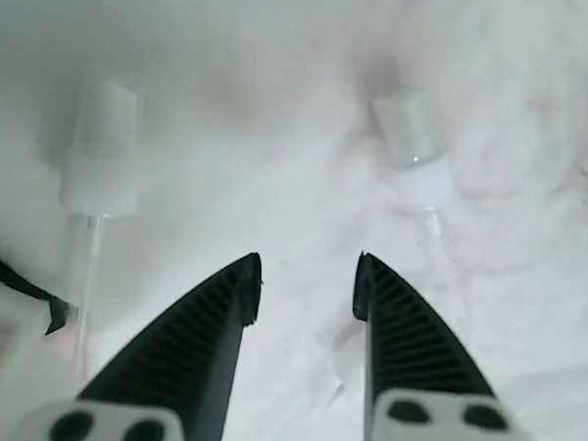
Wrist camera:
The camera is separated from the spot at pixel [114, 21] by 14.0 cm.
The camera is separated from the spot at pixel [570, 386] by 22.9 cm.
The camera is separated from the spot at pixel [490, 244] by 19.0 cm.
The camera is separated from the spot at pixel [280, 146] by 16.3 cm.
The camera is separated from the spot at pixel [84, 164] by 14.4 cm.
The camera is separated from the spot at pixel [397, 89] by 16.3 cm.
